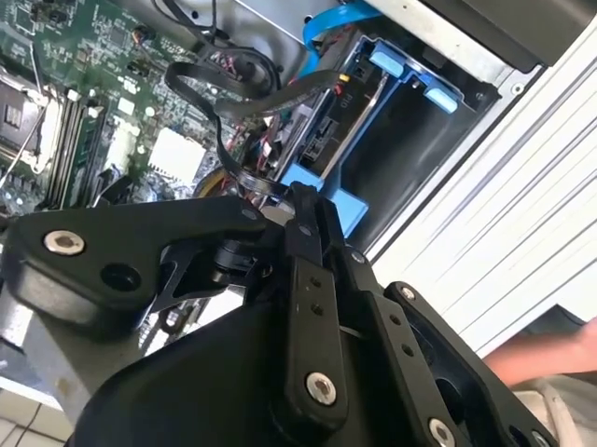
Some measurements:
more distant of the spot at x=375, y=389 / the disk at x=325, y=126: The disk at x=325, y=126
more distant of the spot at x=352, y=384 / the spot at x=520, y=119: The spot at x=520, y=119
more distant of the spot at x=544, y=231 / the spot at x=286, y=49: The spot at x=544, y=231
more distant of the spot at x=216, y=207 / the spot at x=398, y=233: The spot at x=398, y=233
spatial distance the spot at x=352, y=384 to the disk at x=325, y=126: 14.7 cm
